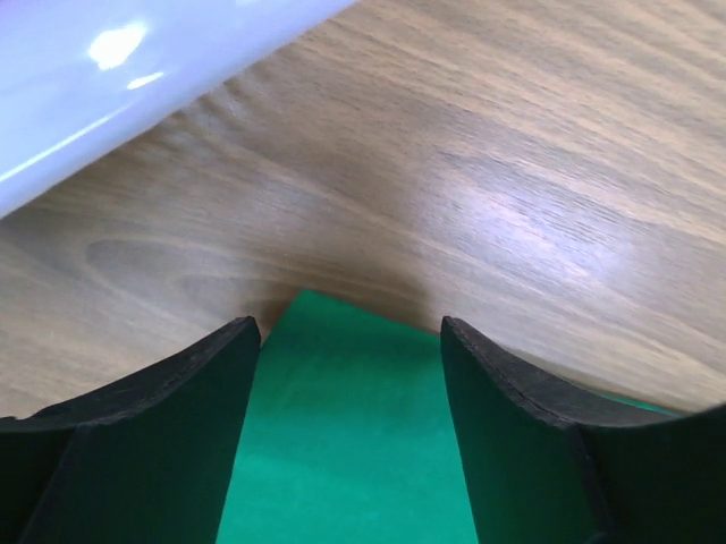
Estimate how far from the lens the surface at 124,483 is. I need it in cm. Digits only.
6.9
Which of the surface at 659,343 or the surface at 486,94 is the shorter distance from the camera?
surface at 486,94
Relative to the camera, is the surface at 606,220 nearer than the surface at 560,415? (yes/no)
No
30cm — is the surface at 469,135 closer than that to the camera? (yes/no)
Yes
